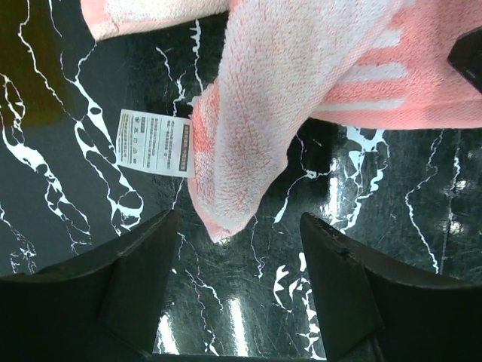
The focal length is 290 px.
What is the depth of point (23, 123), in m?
0.192
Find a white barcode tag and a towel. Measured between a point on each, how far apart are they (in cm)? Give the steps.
White barcode tag: at (154, 142), depth: about 15.1 cm
Towel: at (362, 63), depth: about 13.8 cm
Gap across the image: about 10.8 cm
Depth gap = 15.1 - 13.8 = 1.3 cm
Distance = sqrt(gap across the image^2 + depth gap^2) = sqrt(10.8^2 + 1.3^2) = 10.9 cm
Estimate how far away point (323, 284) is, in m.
0.111
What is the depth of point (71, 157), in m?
0.195
